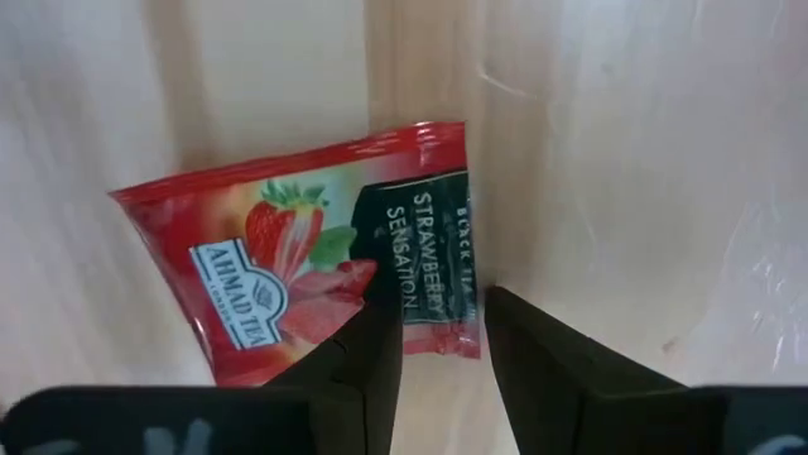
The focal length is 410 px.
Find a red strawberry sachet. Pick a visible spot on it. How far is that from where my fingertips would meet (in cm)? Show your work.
Where the fingertips would meet: at (445, 300), depth ~ 10.9 cm
Red strawberry sachet: at (293, 238), depth ~ 9.5 cm
Ahead = object depth - fingertip depth = 9.5 - 10.9 = -1.4 cm
Right of the fingertips ~ -3.6 cm
Down from the fingertips ~ -1.7 cm
Straight-line distance = sqrt(ahead**2 + right**2 + down**2) = sqrt((-1.4)**2 + (-3.6)**2 + (-1.7)**2) = 4.2 cm
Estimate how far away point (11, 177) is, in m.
0.095
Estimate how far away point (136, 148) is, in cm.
9.2
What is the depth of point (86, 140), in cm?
9.1
